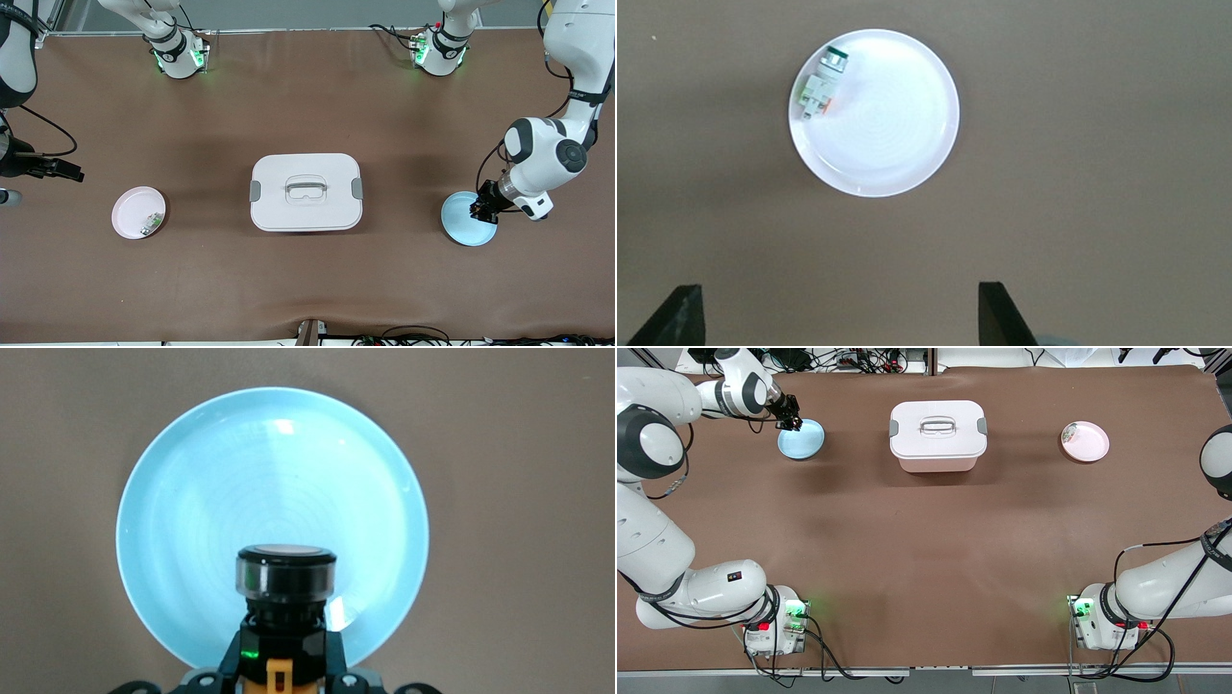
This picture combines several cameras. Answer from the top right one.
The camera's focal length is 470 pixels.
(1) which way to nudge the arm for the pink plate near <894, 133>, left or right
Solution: For the pink plate near <894, 133>, it's right.
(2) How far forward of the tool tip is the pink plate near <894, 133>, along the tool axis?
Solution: 36.5 centimetres from the fingertips.
